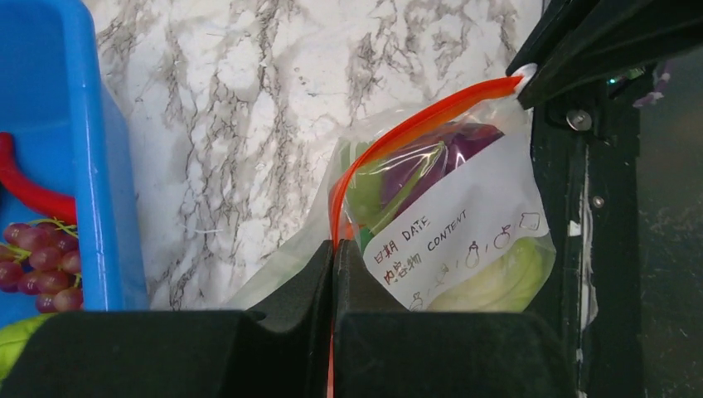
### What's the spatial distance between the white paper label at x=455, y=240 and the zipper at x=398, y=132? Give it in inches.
2.2 in

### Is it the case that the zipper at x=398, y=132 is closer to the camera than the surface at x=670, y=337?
yes

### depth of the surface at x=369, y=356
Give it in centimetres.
3.1 cm

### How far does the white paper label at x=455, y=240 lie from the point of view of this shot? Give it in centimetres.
15.9 cm

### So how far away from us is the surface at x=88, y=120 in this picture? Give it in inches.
8.7 in

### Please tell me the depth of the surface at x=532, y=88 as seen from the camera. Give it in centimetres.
18.7 cm

